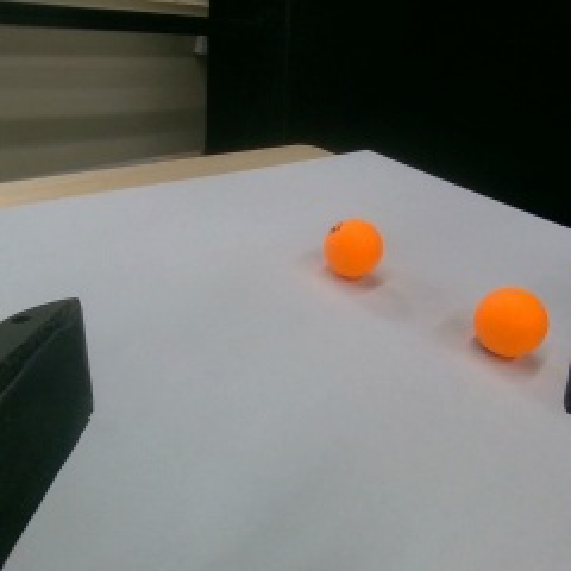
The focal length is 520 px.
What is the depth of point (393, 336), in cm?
30.8
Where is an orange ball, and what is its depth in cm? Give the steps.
Pixel: (512, 319)
Endpoints: (510, 289), (510, 358)
Span in pixels = 358 - 289 = 69 px
True span ≈ 3.9 cm
Depth = focal length × true span / span in pixels = 520 × 3.9 / 69 = 29.4 cm
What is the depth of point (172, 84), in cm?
168.3
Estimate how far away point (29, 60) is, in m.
1.365
